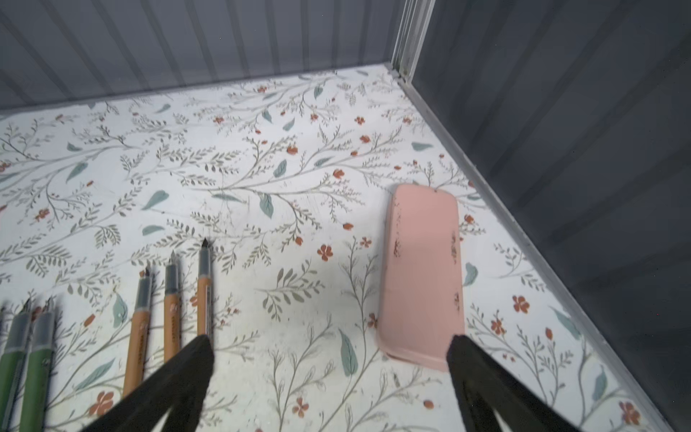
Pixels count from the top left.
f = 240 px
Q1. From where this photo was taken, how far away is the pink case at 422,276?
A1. 21.9 centimeters.

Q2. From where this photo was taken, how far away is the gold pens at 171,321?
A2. 21.1 centimeters.

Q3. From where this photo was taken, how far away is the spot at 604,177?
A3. 23.7 centimeters.

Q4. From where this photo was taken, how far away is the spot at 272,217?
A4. 28.0 centimeters.

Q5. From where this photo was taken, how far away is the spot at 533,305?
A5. 23.7 centimeters.

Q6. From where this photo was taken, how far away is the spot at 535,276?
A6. 25.3 centimeters.

